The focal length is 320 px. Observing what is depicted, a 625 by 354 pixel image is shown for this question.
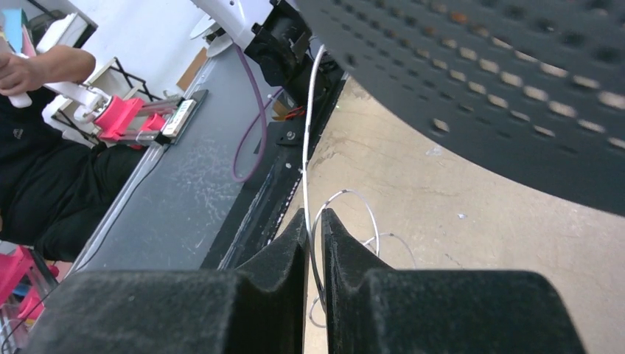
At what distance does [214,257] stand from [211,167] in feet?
0.678

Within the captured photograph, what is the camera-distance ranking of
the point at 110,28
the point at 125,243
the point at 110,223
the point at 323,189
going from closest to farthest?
the point at 323,189 < the point at 125,243 < the point at 110,223 < the point at 110,28

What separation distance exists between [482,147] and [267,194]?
42.8 cm

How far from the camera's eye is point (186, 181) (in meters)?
0.639

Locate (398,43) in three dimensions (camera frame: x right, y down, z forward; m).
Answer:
(0.016, -0.027, 0.063)

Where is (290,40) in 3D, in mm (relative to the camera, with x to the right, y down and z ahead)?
(-38, -187, 421)

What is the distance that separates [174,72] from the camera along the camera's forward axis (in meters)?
2.684

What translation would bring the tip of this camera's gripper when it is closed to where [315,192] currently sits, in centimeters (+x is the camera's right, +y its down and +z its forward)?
(-0.3, -0.2, 28.0)

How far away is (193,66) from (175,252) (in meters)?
2.658

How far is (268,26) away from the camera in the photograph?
16.31 inches

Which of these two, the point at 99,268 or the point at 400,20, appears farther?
the point at 99,268

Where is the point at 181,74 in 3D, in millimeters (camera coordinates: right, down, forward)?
(-1176, -929, 2735)

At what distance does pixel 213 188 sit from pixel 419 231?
0.381m

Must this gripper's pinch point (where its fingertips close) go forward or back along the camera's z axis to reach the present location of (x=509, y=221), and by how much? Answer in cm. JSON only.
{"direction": "forward", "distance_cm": 12.7}

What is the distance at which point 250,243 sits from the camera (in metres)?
0.445

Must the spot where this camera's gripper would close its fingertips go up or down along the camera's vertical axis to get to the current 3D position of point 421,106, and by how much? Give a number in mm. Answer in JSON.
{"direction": "up", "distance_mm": 32}

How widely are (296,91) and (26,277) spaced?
94.1cm

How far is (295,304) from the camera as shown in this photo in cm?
7.8

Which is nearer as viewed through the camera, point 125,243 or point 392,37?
point 392,37

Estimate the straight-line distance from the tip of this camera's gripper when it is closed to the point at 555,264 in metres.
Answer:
0.212

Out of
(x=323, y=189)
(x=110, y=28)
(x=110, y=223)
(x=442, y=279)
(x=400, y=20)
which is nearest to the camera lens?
(x=442, y=279)

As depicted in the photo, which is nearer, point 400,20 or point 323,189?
point 400,20

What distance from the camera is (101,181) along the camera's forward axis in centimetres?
100.5

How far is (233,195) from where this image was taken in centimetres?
52.3

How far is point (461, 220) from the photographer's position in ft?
0.987

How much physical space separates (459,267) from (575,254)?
8.5cm

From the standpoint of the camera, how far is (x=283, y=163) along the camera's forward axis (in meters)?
0.493
